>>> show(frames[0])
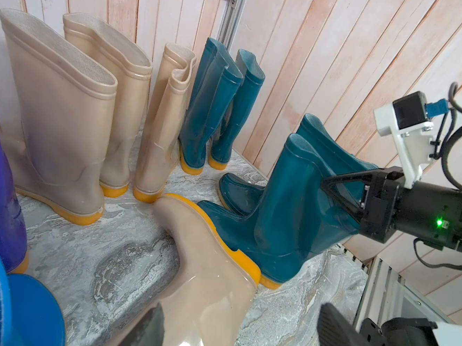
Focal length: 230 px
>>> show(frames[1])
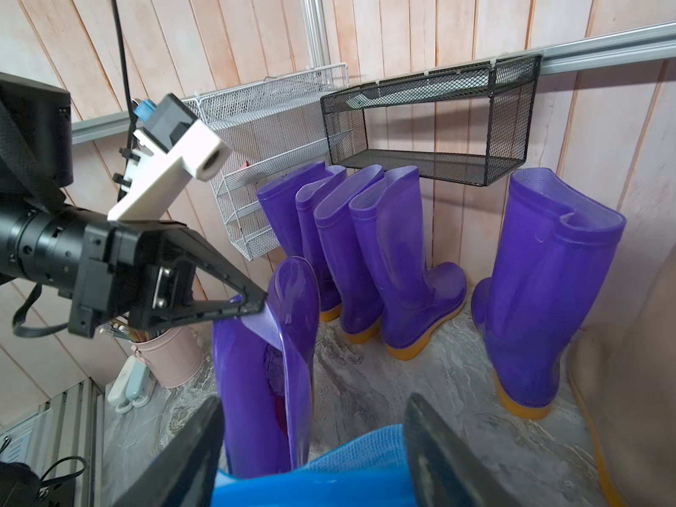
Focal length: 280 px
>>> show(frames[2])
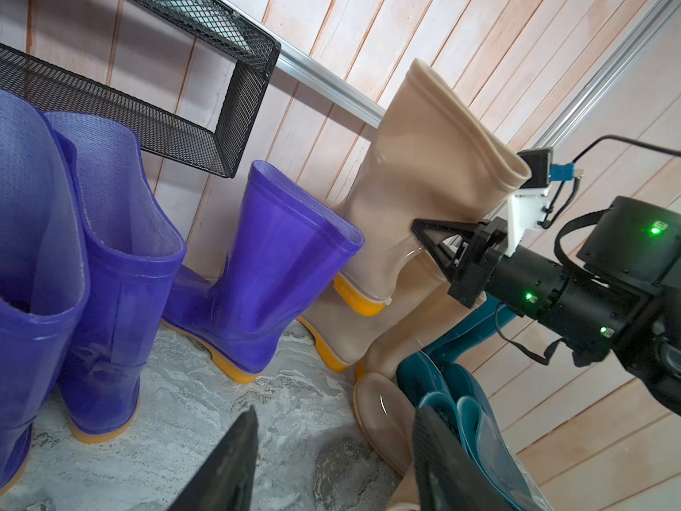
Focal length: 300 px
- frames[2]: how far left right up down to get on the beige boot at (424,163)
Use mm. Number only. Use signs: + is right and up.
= 88, 28
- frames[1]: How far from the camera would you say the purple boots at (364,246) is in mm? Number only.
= 387
